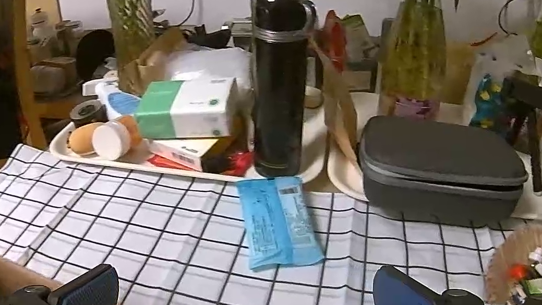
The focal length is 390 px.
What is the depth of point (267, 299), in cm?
36.8
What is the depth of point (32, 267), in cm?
39.7
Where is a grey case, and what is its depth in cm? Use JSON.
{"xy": [441, 161], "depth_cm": 40.6}
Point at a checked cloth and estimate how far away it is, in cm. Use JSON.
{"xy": [159, 229], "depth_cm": 45.0}
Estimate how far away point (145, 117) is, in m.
0.52
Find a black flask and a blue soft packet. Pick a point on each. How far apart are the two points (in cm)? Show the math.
Black flask: at (279, 83), depth ~ 44.5 cm
Blue soft packet: at (279, 224), depth ~ 43.0 cm
Offset across the image ~ 16.0 cm
Depth offset = 44.5 - 43.0 = 1.5 cm
Total distance = sqrt(offset across the image**2 + depth offset**2) = sqrt(16.0**2 + 1.5**2) = 16.1 cm
